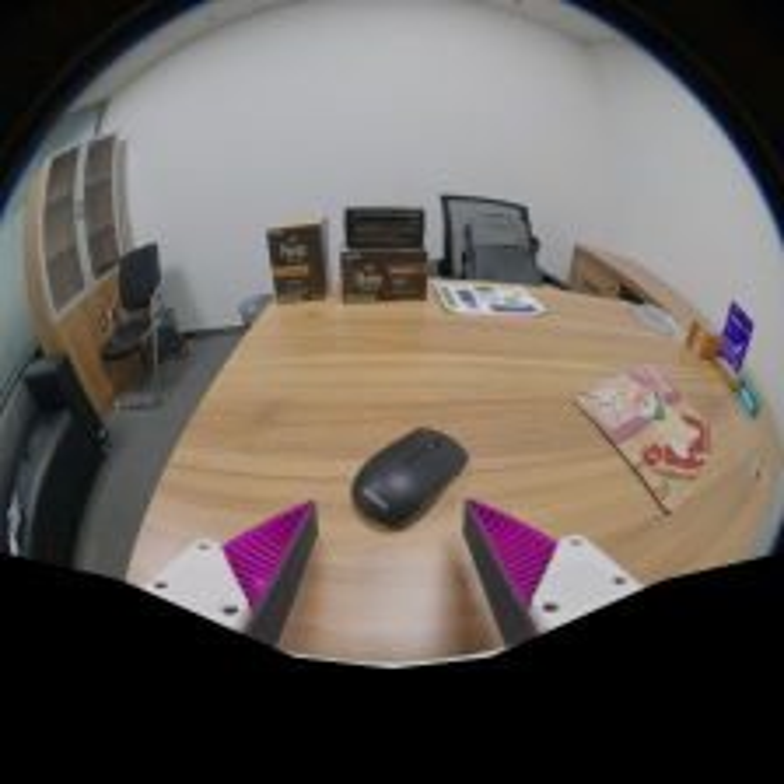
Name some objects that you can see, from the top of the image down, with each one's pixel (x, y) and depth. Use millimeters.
black office chair: [484, 236]; 1073 mm
black backpack: [498, 246]; 1079 mm
brown cardboard box: [299, 250]; 464 mm
brown cardboard box: [369, 274]; 487 mm
white printed paper: [467, 299]; 541 mm
black computer mouse: [397, 484]; 220 mm

